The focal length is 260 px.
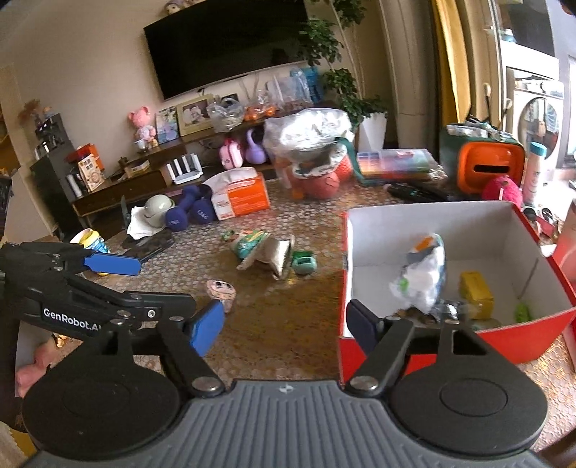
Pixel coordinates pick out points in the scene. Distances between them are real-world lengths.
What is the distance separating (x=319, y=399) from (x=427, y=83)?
1.784 m

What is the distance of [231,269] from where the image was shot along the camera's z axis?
1.646 ft

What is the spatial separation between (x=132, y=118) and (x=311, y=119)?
202.8 centimetres

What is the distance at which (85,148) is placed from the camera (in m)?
1.952

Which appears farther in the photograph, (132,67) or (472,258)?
(132,67)

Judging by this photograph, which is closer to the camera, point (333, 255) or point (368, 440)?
point (368, 440)

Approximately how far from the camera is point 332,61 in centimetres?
150.6

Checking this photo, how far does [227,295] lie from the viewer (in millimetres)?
413

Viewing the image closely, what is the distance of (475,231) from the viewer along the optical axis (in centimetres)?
34.3

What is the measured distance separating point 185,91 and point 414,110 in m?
1.665

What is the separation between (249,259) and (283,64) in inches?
67.57

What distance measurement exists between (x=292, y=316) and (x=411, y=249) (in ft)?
0.688

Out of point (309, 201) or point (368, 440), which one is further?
point (309, 201)

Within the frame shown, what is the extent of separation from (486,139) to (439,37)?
1.113m

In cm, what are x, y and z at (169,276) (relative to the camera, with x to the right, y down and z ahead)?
(-24.0, 7.6, 52.2)

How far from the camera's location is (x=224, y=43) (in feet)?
4.975

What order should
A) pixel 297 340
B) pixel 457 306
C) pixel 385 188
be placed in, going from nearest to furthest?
pixel 457 306 < pixel 297 340 < pixel 385 188

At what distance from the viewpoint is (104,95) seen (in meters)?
1.759

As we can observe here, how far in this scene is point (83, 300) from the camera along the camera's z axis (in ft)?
0.358

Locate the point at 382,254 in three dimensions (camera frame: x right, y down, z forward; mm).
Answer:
(154, 23, 405)

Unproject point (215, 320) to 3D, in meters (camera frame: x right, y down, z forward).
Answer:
(-0.031, 0.036, 0.112)

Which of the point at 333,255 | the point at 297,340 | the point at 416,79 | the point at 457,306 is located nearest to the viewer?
the point at 457,306

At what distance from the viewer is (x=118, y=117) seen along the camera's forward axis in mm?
1892
